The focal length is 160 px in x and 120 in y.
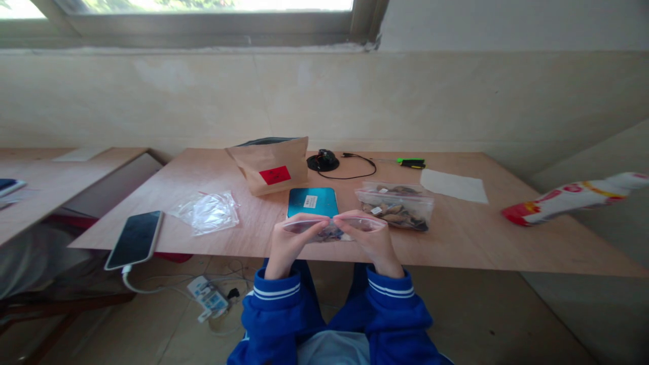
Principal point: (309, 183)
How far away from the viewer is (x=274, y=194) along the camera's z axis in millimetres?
498

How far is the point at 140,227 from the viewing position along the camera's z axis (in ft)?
1.29

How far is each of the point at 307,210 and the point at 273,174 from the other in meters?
0.15

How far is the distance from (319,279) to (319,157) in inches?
30.04

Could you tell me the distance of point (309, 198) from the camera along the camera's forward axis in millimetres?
442

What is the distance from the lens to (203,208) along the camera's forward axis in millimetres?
446

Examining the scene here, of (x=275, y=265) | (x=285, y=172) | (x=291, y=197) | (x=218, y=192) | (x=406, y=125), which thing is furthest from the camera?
(x=406, y=125)

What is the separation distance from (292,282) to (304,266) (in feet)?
0.77

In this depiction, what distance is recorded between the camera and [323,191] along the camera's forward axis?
0.46 metres

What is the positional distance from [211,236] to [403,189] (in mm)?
507

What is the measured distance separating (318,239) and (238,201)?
0.29m

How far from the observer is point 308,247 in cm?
37.0

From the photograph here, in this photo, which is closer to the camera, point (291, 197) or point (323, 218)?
point (323, 218)

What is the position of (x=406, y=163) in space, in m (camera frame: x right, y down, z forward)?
(0.349, -0.096, 0.585)

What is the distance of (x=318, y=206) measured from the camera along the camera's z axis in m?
0.42

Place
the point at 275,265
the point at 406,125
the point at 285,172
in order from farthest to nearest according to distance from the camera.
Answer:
the point at 406,125 → the point at 285,172 → the point at 275,265

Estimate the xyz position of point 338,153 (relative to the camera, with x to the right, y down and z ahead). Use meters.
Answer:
(0.116, -0.162, 0.647)

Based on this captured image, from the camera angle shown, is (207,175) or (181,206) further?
(207,175)

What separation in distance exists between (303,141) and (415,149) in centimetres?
52.9

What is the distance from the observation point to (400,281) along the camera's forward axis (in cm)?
23.3

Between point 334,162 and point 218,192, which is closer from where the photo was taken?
point 218,192

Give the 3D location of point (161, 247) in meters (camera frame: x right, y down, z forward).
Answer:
(-0.340, 0.193, 0.370)

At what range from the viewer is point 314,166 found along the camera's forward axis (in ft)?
1.95
